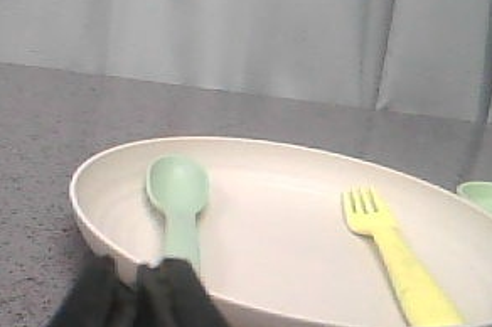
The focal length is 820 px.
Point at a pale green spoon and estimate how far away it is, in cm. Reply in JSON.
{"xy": [176, 201], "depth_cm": 44.1}
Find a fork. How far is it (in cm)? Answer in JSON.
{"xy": [398, 258], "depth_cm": 40.9}
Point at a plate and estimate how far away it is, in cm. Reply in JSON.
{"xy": [282, 324], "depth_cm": 30.6}
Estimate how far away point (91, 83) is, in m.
0.745
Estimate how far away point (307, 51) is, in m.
0.774
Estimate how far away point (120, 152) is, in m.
0.462
